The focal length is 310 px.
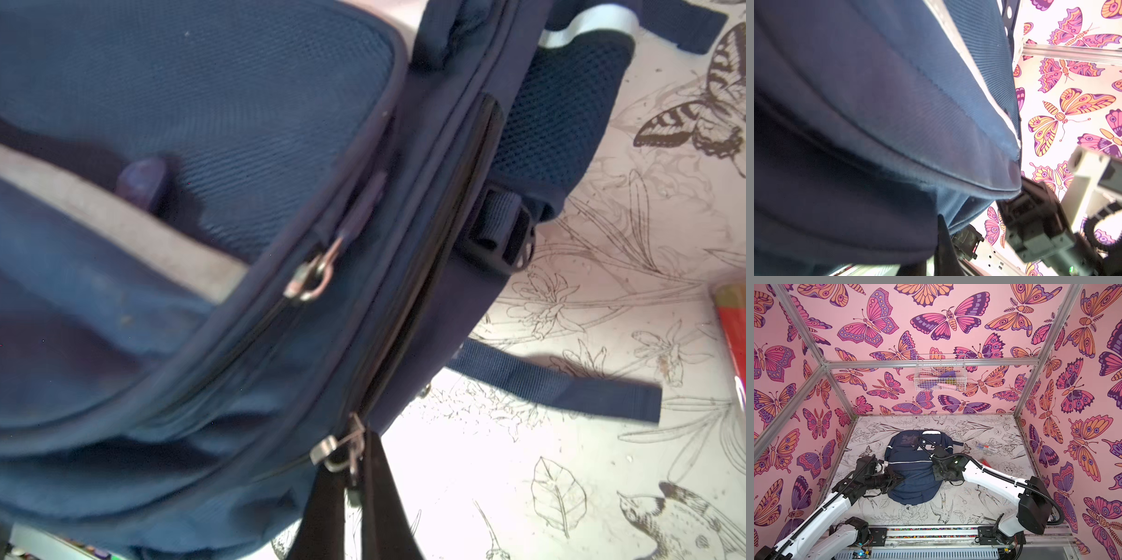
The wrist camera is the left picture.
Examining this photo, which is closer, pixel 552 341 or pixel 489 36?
pixel 489 36

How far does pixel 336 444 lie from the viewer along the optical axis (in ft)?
0.27

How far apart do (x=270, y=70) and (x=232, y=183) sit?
38 millimetres

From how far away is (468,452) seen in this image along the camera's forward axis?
224 millimetres

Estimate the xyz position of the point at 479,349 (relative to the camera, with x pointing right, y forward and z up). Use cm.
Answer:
(7.1, 22.0, -4.4)

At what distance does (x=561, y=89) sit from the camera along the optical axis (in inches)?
5.67

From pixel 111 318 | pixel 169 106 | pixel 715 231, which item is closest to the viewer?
pixel 111 318

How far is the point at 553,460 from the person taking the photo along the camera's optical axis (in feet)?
0.72

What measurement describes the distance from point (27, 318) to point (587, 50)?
21.2 centimetres

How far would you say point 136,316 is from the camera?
0.203 feet

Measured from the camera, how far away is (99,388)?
2.35 inches

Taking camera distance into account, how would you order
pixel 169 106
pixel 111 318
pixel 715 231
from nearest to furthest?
pixel 111 318
pixel 169 106
pixel 715 231

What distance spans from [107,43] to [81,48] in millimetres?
12

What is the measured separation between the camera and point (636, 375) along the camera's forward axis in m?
0.22

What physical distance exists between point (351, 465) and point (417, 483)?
0.18m

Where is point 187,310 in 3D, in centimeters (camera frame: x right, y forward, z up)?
(-3.8, 6.2, -0.6)

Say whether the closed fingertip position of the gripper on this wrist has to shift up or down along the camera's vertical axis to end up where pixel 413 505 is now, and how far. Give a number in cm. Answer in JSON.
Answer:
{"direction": "down", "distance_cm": 9.8}

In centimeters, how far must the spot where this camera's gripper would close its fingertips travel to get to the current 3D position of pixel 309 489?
1.6

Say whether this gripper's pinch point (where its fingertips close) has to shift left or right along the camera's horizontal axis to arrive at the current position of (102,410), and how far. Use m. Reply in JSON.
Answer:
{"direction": "left", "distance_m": 0.045}

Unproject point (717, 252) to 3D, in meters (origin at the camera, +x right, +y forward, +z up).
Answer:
(0.214, 0.214, 0.016)

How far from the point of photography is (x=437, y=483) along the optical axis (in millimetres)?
225

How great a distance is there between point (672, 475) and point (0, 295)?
13.12 inches

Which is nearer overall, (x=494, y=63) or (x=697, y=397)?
(x=494, y=63)

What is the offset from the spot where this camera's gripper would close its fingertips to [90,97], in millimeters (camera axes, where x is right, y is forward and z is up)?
(-89, 5, 107)

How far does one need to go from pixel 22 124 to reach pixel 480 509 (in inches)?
11.93

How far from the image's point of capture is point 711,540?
21.7 centimetres

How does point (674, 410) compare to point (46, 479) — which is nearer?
point (46, 479)
